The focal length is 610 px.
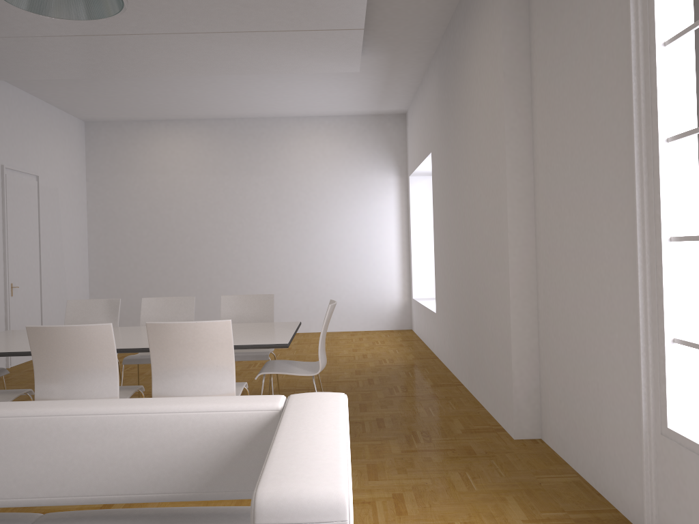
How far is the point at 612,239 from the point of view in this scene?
2899 millimetres

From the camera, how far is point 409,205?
31.6 ft

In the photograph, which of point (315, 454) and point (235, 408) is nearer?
point (315, 454)

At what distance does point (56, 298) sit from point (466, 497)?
7.31 meters

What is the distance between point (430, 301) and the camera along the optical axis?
29.0 feet

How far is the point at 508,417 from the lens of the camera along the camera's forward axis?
4.18 metres

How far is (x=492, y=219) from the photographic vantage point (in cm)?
445

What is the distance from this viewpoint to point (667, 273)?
8.09ft

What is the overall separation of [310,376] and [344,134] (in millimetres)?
4774

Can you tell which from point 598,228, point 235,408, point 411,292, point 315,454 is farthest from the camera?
point 411,292

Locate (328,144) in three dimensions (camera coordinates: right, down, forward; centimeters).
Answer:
(-34, -169, 980)

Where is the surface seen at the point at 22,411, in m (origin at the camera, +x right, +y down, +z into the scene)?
(-0.94, 0.47, 1.73)

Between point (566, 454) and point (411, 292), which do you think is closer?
point (566, 454)

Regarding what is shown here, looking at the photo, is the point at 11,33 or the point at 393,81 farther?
the point at 393,81

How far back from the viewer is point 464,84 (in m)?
5.28

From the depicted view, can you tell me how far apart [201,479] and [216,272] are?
8.27m

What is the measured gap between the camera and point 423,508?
118 inches

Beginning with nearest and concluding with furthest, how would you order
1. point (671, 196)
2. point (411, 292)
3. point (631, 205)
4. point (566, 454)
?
point (671, 196)
point (631, 205)
point (566, 454)
point (411, 292)

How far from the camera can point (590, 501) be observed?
303cm

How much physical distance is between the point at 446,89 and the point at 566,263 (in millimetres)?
3149

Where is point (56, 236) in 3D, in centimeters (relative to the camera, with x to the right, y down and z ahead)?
(-420, -19, 869)

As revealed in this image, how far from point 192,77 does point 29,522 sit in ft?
21.3

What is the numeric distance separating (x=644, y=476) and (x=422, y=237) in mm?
7102
